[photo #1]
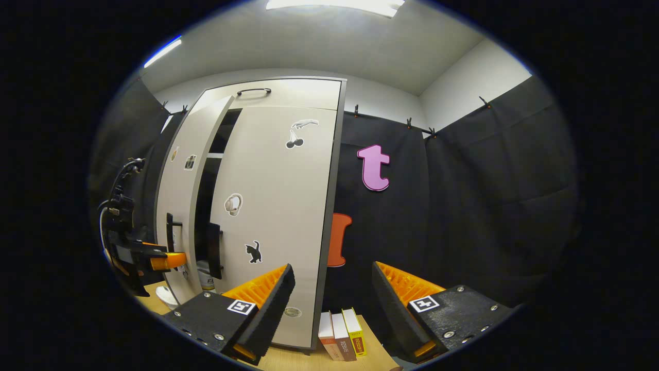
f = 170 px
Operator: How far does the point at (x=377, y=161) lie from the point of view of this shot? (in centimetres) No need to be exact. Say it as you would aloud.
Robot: Seventy-six centimetres
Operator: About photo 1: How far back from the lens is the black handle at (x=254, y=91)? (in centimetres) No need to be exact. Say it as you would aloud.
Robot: Thirty-five centimetres
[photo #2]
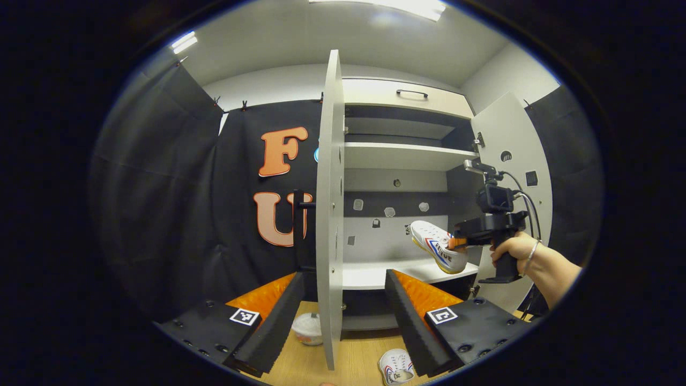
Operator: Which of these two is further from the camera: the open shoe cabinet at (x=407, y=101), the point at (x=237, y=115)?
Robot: The point at (x=237, y=115)
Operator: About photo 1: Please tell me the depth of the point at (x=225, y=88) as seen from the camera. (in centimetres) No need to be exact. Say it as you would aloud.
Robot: Thirty-five centimetres
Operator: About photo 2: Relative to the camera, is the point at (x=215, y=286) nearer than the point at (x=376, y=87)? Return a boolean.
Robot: False
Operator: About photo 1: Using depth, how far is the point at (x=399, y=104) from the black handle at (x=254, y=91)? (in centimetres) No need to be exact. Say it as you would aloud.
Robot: One hundred fifty-nine centimetres
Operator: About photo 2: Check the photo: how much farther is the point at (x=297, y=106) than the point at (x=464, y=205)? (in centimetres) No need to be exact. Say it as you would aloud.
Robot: Thirty-nine centimetres
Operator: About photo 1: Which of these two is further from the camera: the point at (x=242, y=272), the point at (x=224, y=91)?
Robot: The point at (x=224, y=91)
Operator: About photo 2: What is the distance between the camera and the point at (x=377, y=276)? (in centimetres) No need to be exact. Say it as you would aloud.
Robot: Fifty centimetres
